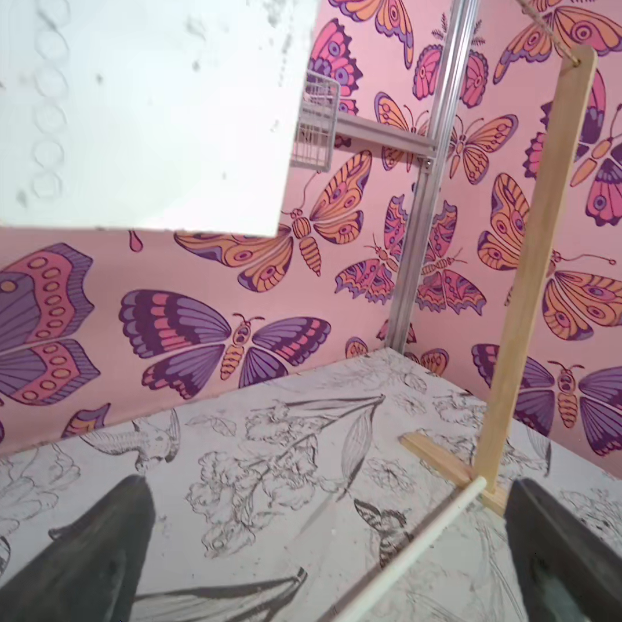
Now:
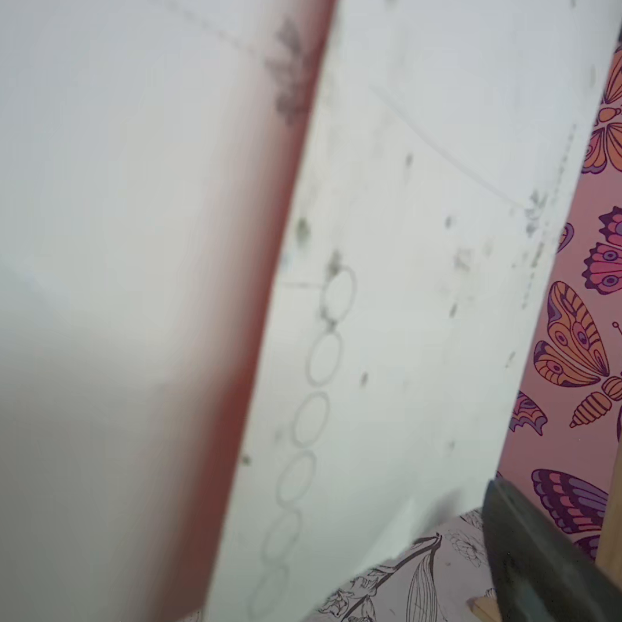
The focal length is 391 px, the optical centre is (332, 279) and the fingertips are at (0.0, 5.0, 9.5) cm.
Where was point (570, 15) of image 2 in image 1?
out of view
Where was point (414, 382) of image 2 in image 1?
[160, 105]
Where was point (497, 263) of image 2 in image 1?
[239, 41]
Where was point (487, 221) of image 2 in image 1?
[218, 3]
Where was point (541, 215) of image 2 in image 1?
[282, 11]
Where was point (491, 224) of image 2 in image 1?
[224, 6]
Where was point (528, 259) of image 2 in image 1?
[277, 46]
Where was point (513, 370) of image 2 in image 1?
[279, 136]
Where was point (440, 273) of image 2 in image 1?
[169, 30]
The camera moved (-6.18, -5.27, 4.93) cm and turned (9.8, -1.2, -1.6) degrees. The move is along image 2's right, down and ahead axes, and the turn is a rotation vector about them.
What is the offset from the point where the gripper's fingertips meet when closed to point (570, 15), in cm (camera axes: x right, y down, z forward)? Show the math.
Same point in image 1: out of view, so can't triangulate
Depth: about 8.8 cm
Right of the camera: about 5.4 cm
Down from the camera: about -5.6 cm
Offset = (right, down, depth) - fingertips = (5.4, -5.6, 8.8) - (0.0, 5.0, 9.5) = (5.4, -10.6, -0.7) cm
Between the fingers? no
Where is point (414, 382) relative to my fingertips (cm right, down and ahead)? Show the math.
Same point in image 1: (160, 105)
Lens distortion: small
With the camera's turn undone = (160, 105) rotated by (-9.8, 1.2, 1.6) degrees = (183, 177)
Disparity in x = 183 - 414 = -231 px
Pixels from centre = 183 - 332 = -149 px
Depth = (focal length * move right - pixels from centre * move ahead) / disparity = (391 * (-6.18) - (-149) * 4.93) / (-231) = (-2416.38 - (-734.57)) / (-231) = -1681.81 / (-231) = 7.3 cm
Right of the camera = (x - centre x) * depth / focal length = (414 - 332) * 7.3 / 391 = 1.5 cm
Down from the camera = (y - centre y) * depth / focal length = (382 - 279) * 7.3 / 391 = 1.9 cm
Offset = (right, down, depth) - fingertips = (1.5, 1.9, 7.3) - (0.0, 5.0, 9.5) = (1.5, -3.1, -2.2) cm
Between the fingers? no
